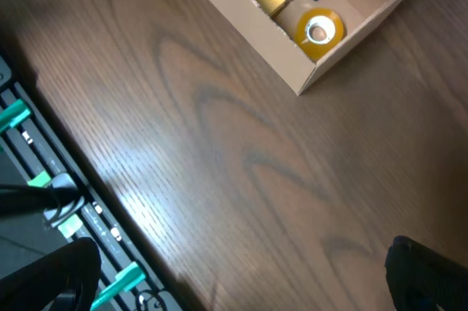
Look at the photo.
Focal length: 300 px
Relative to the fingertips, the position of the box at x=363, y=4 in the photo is higher.
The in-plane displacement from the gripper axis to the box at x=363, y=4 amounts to 15.2 centimetres to the right and 8.4 centimetres up.
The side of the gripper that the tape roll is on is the right.
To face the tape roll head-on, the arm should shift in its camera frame up.
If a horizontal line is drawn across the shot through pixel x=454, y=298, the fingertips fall above it.
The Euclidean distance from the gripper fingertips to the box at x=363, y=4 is 38.2 centimetres.
